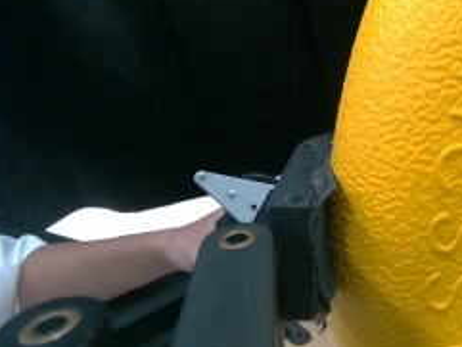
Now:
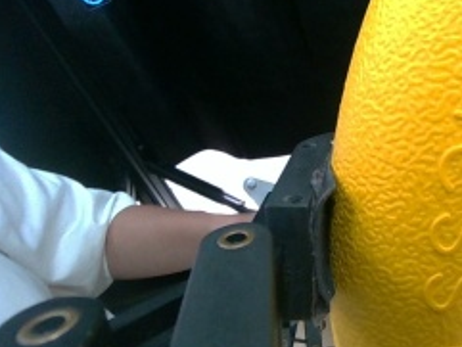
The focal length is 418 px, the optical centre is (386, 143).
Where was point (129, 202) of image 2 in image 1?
[39, 243]
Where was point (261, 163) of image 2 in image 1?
[152, 215]
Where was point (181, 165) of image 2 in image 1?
[53, 228]
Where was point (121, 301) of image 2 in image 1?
hidden
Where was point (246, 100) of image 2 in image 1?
[131, 149]
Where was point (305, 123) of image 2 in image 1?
[198, 167]
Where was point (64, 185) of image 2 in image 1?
out of view
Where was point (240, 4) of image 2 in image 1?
[122, 52]
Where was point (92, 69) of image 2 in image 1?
out of view
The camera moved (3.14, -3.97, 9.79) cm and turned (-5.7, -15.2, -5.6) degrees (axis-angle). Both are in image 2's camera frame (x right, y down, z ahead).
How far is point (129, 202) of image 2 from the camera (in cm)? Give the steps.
In image 1: (39, 243)
Lens distortion: small
With the camera's turn undone = (39, 243) rotated by (5.7, 15.2, 5.6) degrees = (194, 164)
Shift in x = 194 − 129 = 65 px
Pixels from centre = 194 − 386 = -192 px
Depth = (focal length × move right − pixels from centre × move ahead) / shift = (418 × 3.14 − (-192) × 9.79) / 65 = (1312.52 − (-1879.68)) / 65 = 3192.2 / 65 = 49.1 cm
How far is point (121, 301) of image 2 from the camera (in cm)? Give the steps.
In image 1: hidden, so can't triangulate
Depth ≈ 46.7 cm
